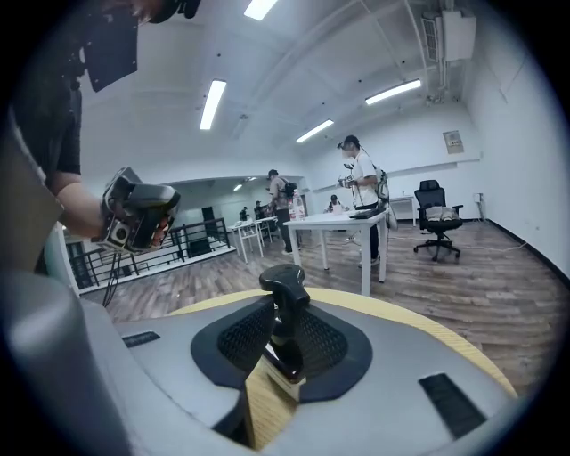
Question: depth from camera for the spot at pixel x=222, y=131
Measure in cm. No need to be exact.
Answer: 389 centimeters.

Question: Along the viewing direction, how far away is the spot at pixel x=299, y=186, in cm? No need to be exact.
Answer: 676 centimeters.

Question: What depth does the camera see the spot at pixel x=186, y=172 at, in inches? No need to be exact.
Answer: 140 inches.

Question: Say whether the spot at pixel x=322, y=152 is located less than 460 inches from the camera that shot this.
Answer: Yes.

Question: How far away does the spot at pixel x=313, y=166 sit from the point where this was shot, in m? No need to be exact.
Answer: 5.98 meters.

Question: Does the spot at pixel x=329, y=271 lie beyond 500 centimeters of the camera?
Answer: No.

